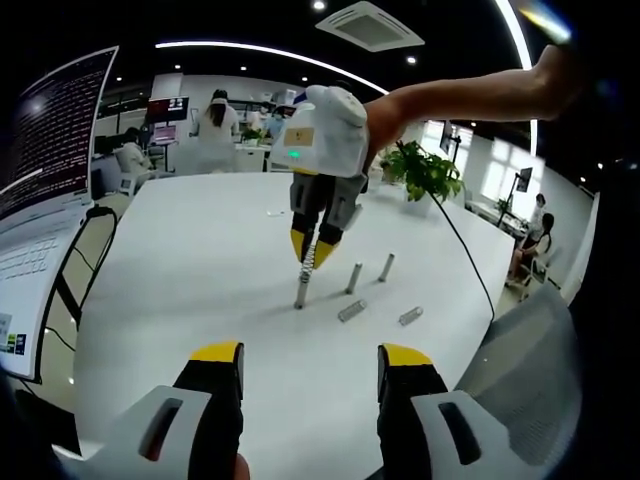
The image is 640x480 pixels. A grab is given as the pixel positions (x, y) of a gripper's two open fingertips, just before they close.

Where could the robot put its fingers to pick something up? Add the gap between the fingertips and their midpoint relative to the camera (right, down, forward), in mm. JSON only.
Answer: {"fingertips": [[290, 288], [311, 269]], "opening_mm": 55, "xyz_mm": [-17, 38, 280]}

